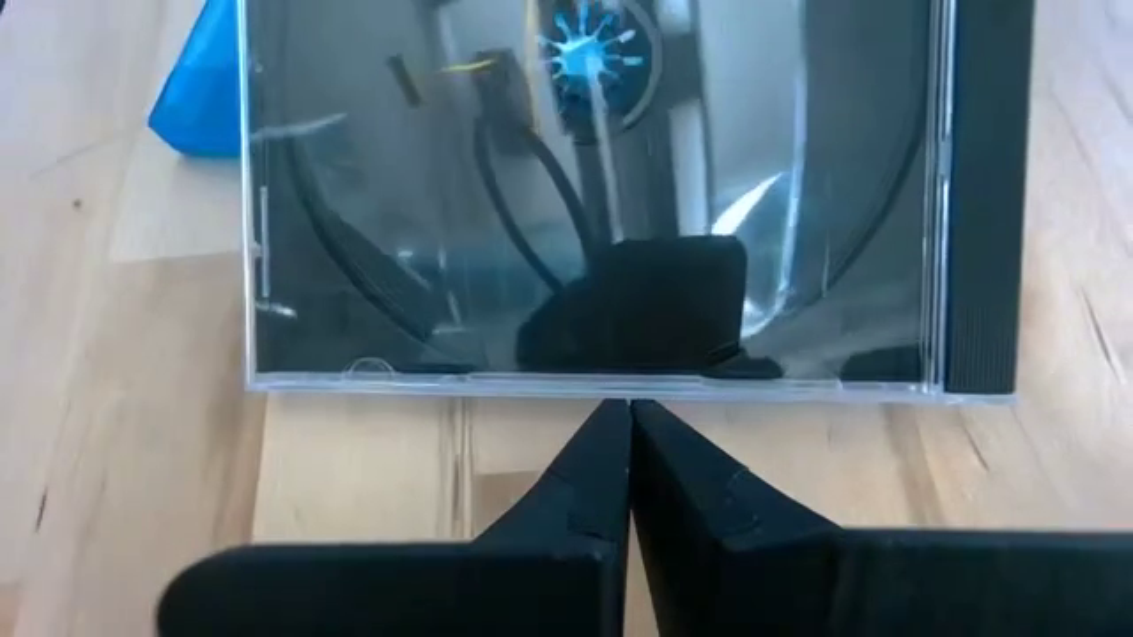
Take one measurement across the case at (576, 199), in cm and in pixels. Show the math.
True span ≈ 14.1 cm
Endpoints: (246, 199), (1022, 199)
Apparent span = 1022 - 246 = 776 px
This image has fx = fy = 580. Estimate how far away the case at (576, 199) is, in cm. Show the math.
Depth = focal length · true span / apparent span = 580 · 14.1 / 776 = 10.5 cm
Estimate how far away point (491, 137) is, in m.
0.11
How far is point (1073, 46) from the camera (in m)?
0.14
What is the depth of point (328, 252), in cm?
10.7
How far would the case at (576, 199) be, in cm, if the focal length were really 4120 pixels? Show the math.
Depth = focal length · true span / apparent span = 4120 · 14.1 / 776 = 74.9 cm
